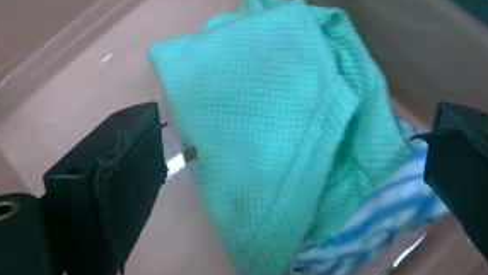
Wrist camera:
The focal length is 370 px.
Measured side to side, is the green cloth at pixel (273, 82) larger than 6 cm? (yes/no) Yes
